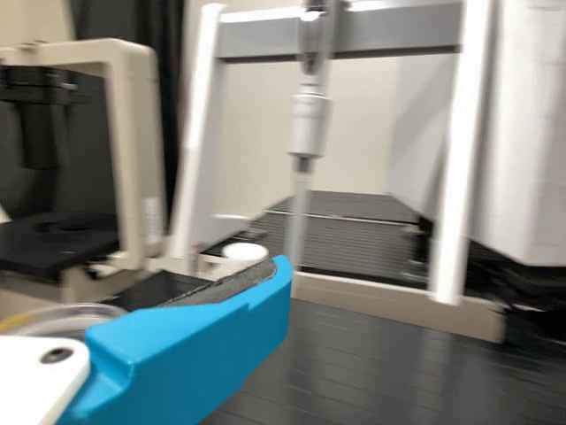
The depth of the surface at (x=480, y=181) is 33 centimetres.
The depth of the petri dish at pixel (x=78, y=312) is 30 centimetres.
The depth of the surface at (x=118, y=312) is 30 centimetres.
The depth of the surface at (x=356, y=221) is 62 centimetres.
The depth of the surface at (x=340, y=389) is 24 centimetres.
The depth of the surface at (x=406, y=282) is 39 centimetres.
